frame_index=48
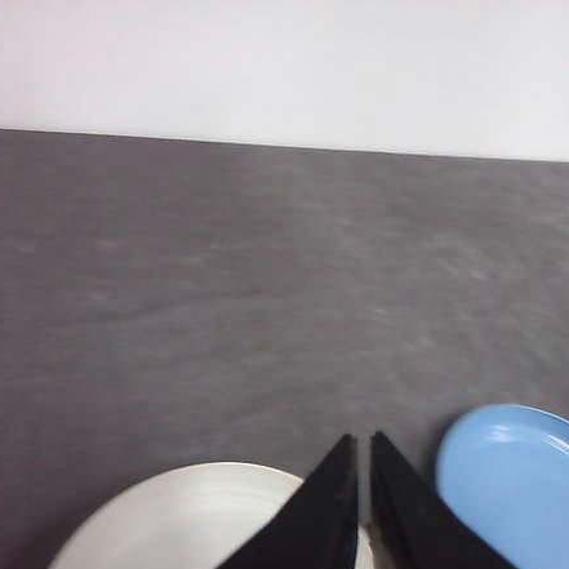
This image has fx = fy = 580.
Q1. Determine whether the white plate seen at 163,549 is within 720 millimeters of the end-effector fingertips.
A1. yep

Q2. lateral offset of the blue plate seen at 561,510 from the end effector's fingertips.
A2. 162 millimeters to the right

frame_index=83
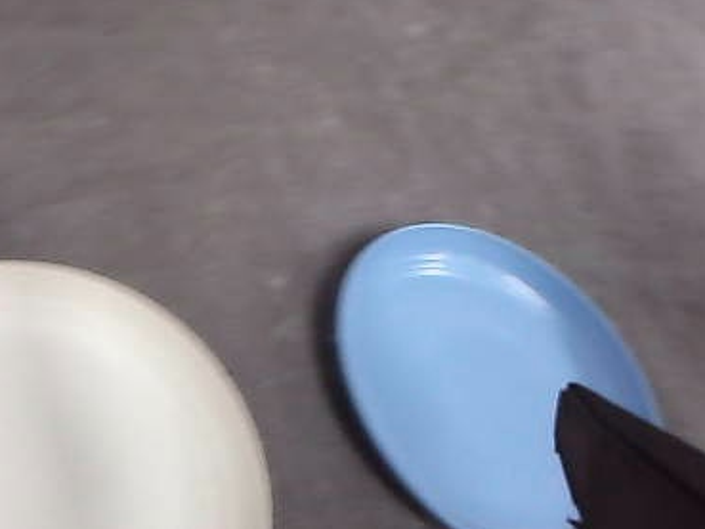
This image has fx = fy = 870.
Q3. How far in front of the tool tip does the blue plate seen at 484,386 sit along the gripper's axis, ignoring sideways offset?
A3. ~315 millimeters

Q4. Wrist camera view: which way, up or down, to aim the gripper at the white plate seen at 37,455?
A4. down

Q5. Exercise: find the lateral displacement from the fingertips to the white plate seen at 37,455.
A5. 88 millimeters to the left

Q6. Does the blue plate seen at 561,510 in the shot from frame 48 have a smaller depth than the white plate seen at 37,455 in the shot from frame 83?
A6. nope

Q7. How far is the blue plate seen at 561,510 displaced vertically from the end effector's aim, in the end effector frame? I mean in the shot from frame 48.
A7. 254 millimeters down

